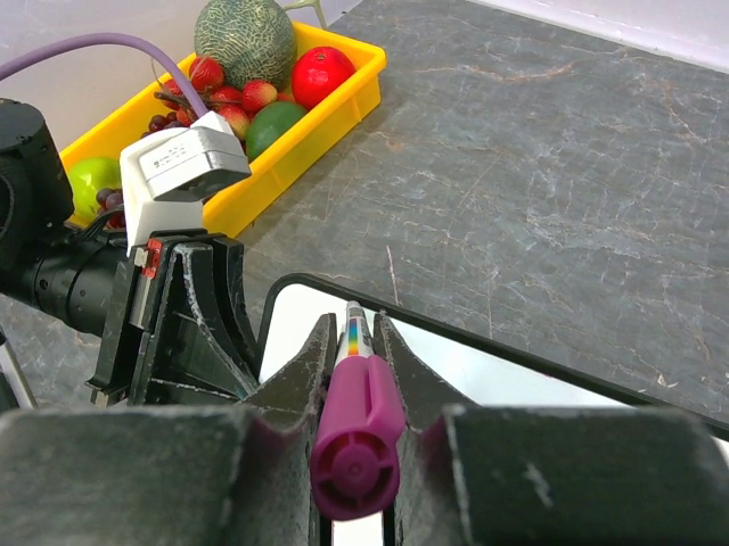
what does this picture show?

it's a gripper's view of a marker held above a white board, with a second robot gripper and a bin of fruit nearby.

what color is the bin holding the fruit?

the bin is yellow.

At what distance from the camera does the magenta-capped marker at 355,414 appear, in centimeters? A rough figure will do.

8 cm

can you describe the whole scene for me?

a gripper in the foreground is holding a marker over a white board with a dark border, which lies on a grey marbled surface. on the left there's another black robot gripper with a cable running to it. behind that is a bin filled with fruit, including a melon and some grapes.

